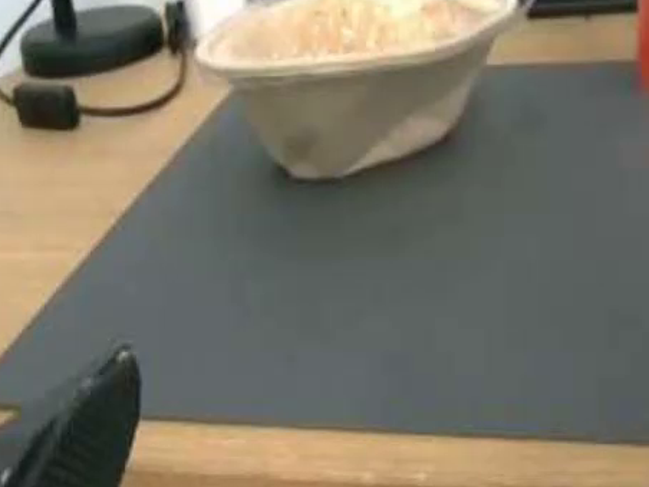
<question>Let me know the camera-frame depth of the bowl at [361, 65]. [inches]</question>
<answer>Around 15.1 in</answer>
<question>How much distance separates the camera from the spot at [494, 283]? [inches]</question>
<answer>Around 13.1 in</answer>
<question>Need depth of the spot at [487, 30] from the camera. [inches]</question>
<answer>Around 16.2 in</answer>
